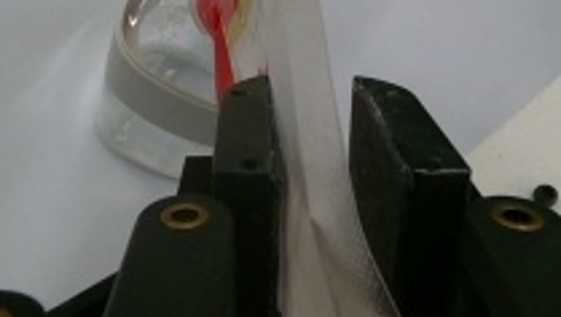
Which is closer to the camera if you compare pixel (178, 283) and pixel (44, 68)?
pixel (178, 283)
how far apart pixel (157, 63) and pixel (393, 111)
6.1 inches
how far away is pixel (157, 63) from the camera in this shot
9.0 inches
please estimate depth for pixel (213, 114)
8.5 inches
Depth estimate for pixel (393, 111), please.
3.7 inches
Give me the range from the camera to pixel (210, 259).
2.7 inches
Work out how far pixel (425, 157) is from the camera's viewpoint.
3.2 inches
